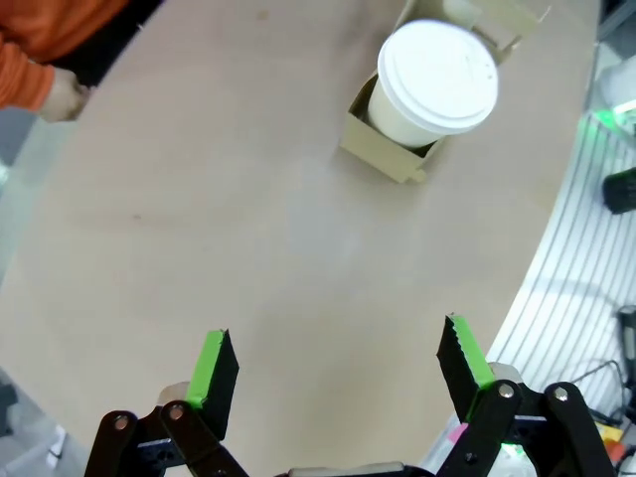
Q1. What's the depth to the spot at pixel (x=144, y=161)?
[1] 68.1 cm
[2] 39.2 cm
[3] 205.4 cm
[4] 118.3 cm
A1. 2

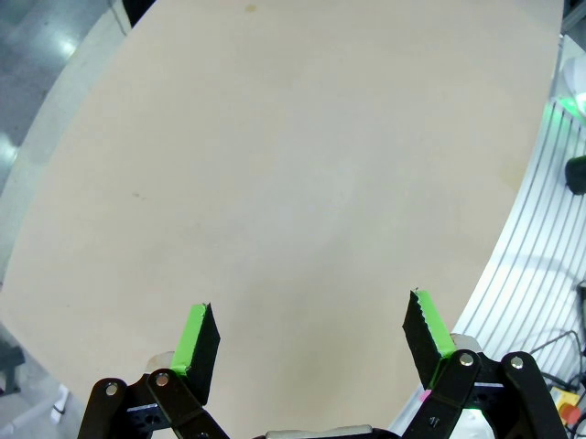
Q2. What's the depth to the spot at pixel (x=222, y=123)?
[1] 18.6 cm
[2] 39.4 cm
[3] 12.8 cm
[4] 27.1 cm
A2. 2

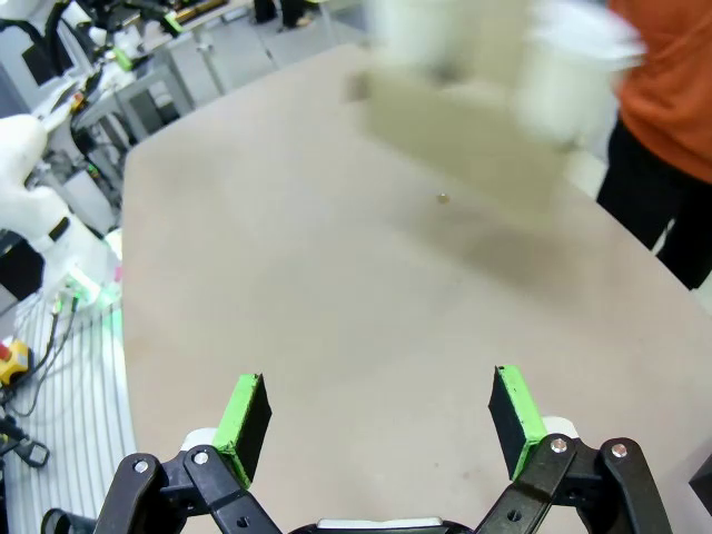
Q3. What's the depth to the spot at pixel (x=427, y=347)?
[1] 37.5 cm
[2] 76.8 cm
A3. 1

